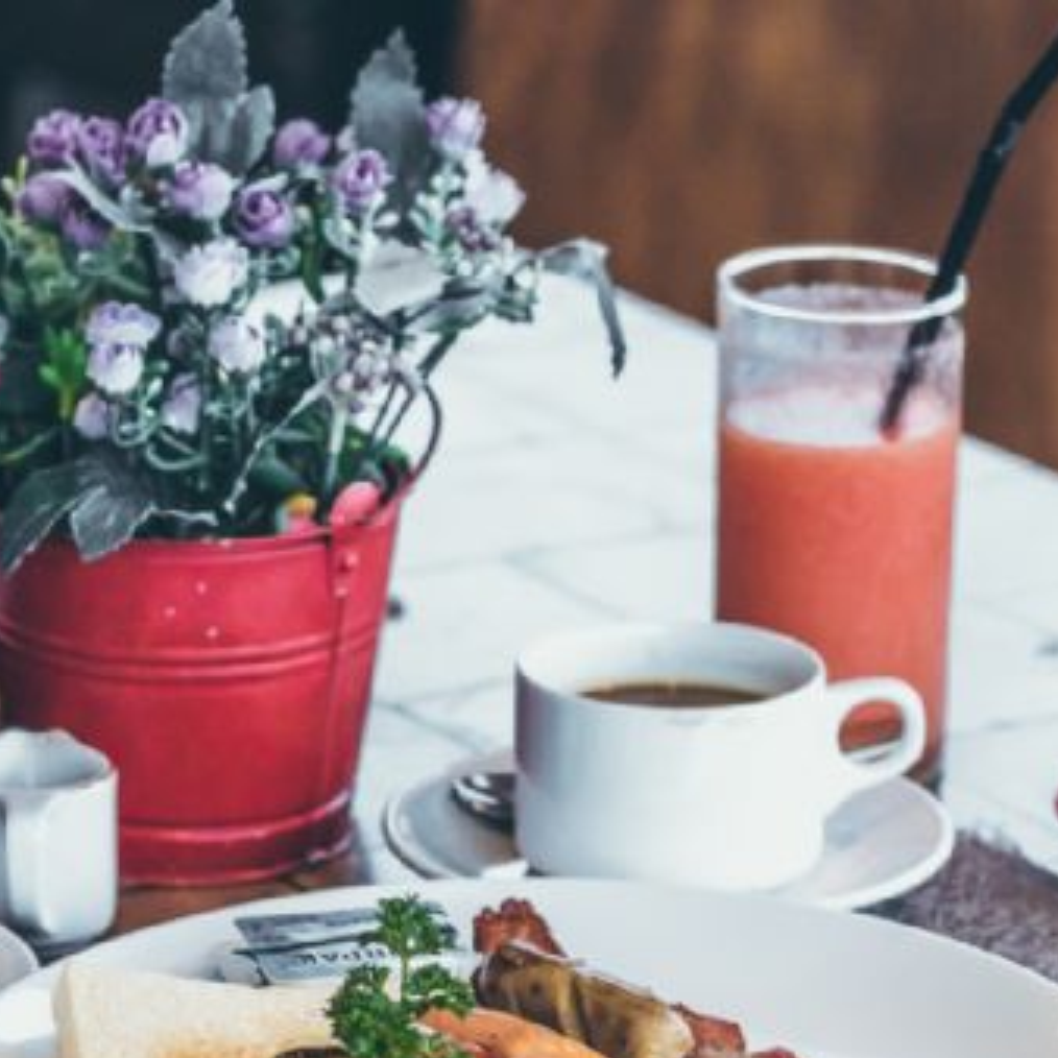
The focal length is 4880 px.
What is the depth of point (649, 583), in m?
1.605
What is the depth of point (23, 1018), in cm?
121.4
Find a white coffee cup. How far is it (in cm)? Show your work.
Pixel: (690, 755)
Edges: (518, 762), (924, 740)
Size in the image = sqrt((924 - 518)^2 + (762 - 740)^2) = 407 px
Actual size ≈ 11.0 cm
Distance = focal length * actual size / size in the image = 4880 * 11.0 / 407 = 131.9 cm
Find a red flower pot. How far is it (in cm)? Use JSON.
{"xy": [201, 683], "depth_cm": 135.1}
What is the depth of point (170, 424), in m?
1.309
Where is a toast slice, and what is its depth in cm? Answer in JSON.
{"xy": [170, 1050], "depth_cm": 116.7}
